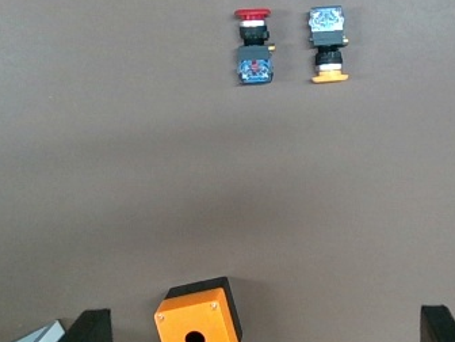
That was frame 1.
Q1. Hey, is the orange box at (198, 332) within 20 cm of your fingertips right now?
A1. no

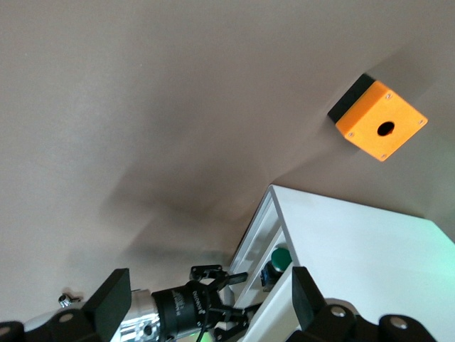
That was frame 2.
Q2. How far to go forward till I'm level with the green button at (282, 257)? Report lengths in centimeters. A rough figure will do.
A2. roughly 25 cm

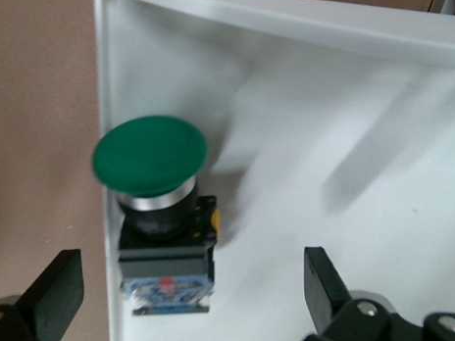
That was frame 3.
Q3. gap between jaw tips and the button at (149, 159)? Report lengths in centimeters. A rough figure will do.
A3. roughly 6 cm

